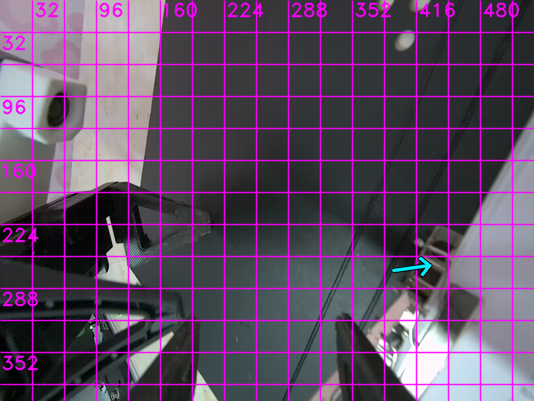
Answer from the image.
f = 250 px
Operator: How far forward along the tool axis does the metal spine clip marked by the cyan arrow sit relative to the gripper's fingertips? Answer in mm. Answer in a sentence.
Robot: Looking down the gripper's axis, the fingertips are behind the metal spine clip marked by the cyan arrow by 18 mm.
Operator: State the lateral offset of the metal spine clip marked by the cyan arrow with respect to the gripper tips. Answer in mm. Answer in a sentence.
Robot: Measured left/right from the fingertips, the metal spine clip marked by the cyan arrow sits 72 mm to the right.
